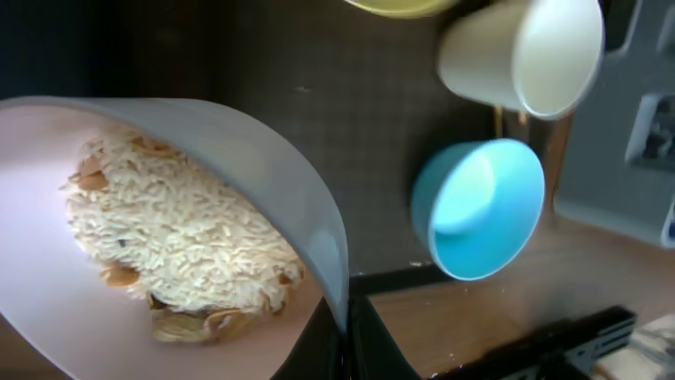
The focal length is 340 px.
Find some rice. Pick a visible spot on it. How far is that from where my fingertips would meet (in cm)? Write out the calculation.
Where the fingertips would meet: pixel (336, 312), depth ≈ 9.5 cm
Rice: pixel (167, 223), depth ≈ 12.6 cm
Ahead = object depth − fingertip depth = 12.6 − 9.5 = 3.1 cm
Right of the fingertips ≈ -6.3 cm
Down from the fingertips ≈ -2.2 cm
Distance = √(ahead² + right² + down²) = √(3.1² + (-6.3)² + (-2.2)²) = 7.4 cm
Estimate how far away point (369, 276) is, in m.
0.303
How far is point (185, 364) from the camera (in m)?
0.133
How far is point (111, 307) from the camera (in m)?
0.131
